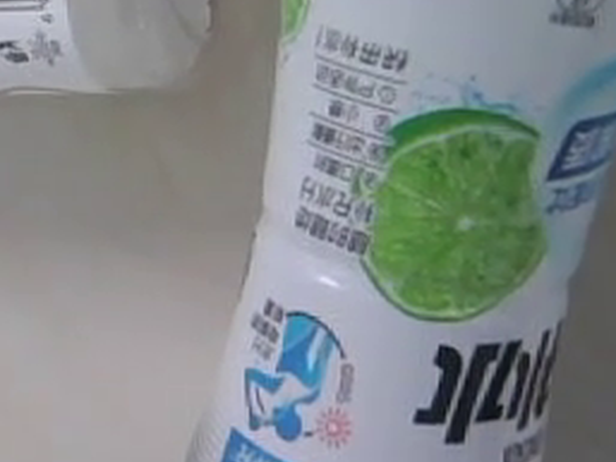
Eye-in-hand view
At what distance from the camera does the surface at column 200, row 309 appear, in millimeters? 282
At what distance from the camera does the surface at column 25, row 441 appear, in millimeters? 308
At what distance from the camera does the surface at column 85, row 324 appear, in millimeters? 294
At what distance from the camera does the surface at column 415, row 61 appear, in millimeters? 185
